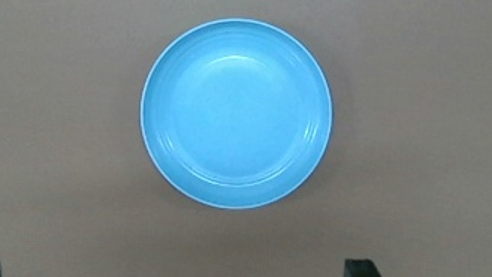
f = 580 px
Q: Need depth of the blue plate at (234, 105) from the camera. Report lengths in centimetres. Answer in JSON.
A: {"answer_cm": 61.4}
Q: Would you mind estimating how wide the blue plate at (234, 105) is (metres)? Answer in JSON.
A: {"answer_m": 0.196}
